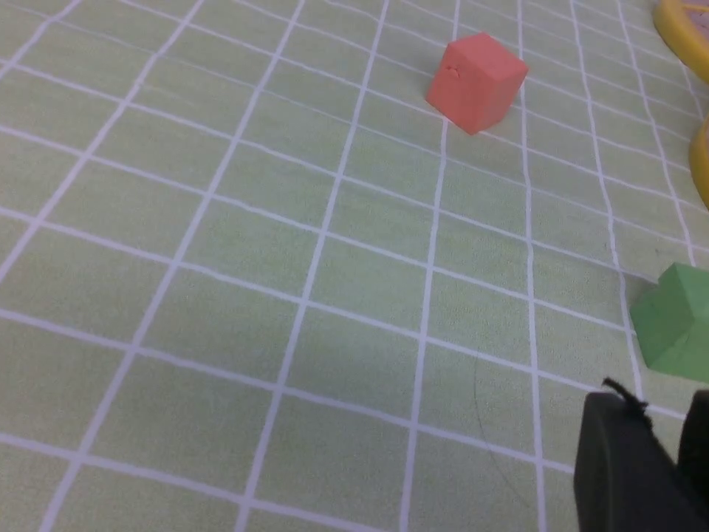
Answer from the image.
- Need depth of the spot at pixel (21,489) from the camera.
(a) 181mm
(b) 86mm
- (a)
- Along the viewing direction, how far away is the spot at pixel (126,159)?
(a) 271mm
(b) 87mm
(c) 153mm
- (a)
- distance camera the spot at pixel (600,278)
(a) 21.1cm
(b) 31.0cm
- (b)
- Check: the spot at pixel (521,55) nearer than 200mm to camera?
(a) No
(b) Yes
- (a)
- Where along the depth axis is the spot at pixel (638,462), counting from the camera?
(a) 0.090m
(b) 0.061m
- (a)
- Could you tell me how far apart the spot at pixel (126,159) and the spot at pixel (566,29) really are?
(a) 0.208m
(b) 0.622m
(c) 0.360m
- (c)
